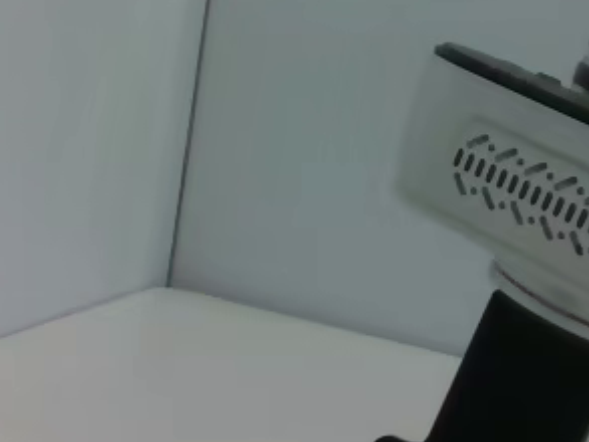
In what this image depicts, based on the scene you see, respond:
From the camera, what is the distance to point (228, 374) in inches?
32.86

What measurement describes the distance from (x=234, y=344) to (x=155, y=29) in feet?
0.83

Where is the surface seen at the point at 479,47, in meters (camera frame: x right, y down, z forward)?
(0.145, -0.136, 0.952)

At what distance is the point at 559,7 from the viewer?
92.8cm

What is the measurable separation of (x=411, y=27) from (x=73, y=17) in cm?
28.1

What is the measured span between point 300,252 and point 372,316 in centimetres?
8.0

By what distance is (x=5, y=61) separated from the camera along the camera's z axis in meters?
0.77

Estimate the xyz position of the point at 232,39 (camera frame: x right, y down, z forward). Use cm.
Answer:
(-5.3, -15.3, 102.3)

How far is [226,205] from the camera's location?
40.88 inches

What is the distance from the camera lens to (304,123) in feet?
3.31

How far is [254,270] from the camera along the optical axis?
1.03 m

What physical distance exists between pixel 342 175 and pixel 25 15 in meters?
0.32

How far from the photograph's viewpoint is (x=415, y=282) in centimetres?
98.8

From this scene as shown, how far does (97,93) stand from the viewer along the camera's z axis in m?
0.89

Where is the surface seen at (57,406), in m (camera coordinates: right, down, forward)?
(-0.138, 0.108, 0.725)

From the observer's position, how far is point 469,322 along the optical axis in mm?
976

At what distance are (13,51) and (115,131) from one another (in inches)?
6.34

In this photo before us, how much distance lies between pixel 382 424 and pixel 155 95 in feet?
1.12
